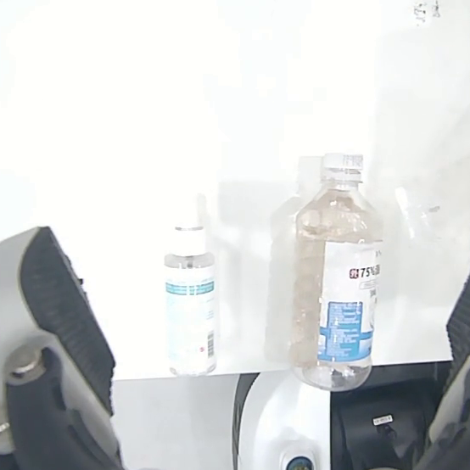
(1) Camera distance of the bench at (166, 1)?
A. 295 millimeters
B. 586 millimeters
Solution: A.
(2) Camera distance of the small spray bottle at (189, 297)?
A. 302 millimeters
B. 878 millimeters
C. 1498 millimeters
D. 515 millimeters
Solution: A.
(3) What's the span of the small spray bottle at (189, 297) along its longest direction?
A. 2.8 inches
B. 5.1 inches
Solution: B.
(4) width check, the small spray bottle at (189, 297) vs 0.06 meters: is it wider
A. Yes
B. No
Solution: B.
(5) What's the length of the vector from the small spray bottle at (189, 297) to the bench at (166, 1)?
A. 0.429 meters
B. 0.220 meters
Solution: B.
